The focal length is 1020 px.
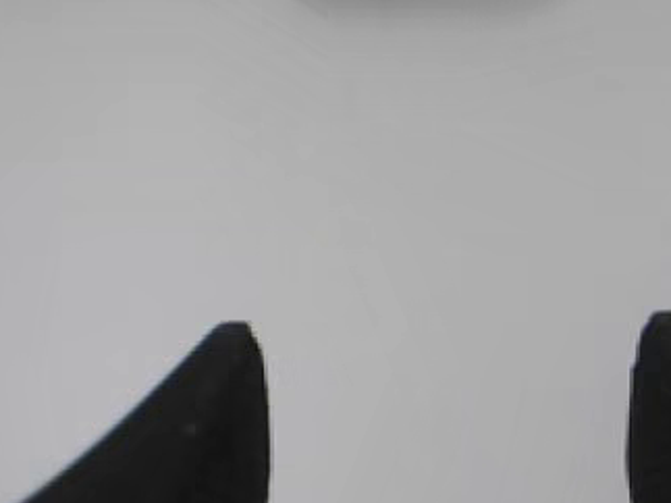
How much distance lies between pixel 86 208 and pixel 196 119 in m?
0.06

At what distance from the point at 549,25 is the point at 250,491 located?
1.242ft

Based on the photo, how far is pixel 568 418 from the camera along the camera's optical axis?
0.35 metres

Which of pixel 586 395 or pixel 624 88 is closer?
pixel 586 395

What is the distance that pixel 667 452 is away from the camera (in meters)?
0.10

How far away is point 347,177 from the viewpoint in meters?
0.41

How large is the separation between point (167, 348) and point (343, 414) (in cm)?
7.0

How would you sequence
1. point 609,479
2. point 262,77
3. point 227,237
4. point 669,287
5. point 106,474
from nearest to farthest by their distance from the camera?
1. point 106,474
2. point 609,479
3. point 669,287
4. point 227,237
5. point 262,77

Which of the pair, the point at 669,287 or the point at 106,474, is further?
the point at 669,287

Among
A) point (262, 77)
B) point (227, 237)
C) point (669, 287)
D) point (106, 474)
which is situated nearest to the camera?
point (106, 474)

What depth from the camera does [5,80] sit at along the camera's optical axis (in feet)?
1.52

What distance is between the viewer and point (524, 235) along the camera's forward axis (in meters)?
0.39

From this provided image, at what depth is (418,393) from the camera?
0.36 meters

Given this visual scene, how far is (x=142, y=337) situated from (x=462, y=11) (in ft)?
0.68

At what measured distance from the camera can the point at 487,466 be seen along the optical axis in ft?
1.11

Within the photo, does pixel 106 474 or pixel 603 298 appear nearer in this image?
pixel 106 474

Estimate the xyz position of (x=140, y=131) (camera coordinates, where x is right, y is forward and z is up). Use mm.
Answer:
(-81, 439, 50)

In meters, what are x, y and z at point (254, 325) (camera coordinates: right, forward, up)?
(-0.029, 0.380, -0.027)

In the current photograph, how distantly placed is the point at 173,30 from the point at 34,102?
0.224 ft

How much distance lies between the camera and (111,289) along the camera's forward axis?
15.53 inches

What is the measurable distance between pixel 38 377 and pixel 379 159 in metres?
0.15

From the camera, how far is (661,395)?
104mm

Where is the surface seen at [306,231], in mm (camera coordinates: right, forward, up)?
(-11, 401, 8)
